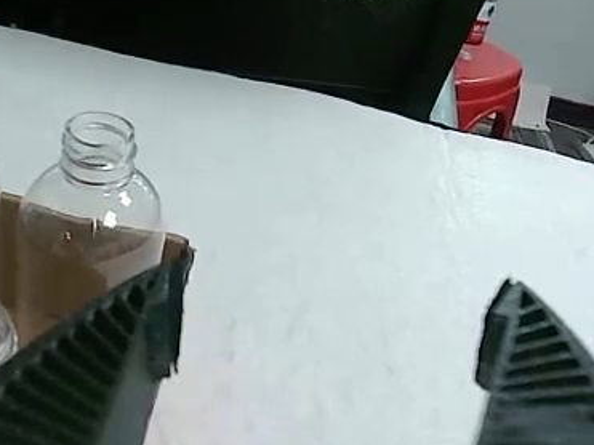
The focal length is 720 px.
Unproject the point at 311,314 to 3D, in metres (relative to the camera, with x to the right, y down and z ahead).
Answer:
(0.006, 0.039, 0.312)

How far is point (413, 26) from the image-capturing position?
0.594 metres

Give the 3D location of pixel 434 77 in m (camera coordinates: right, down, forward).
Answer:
(0.119, -0.126, 0.632)

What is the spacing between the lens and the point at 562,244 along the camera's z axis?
395 mm

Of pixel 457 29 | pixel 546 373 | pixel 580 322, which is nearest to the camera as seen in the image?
pixel 546 373

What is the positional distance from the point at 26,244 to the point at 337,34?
0.453m

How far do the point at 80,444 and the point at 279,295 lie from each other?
9.02 inches

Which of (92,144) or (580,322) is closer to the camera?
(92,144)

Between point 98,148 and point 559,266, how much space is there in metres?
0.272

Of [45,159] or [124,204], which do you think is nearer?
[124,204]

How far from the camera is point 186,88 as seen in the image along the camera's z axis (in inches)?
17.22

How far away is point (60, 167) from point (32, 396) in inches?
4.16

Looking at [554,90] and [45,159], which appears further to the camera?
[554,90]

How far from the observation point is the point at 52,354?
0.099 metres

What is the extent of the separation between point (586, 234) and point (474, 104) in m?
1.072

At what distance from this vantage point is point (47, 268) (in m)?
0.192

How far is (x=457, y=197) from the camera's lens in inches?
16.01

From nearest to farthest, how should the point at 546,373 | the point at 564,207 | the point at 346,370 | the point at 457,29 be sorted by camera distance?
the point at 546,373
the point at 346,370
the point at 564,207
the point at 457,29

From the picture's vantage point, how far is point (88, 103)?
40.1cm

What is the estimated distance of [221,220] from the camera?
34.7 cm

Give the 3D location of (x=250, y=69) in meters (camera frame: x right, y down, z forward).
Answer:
(-0.041, -0.135, 0.630)

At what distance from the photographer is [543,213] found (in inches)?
16.27
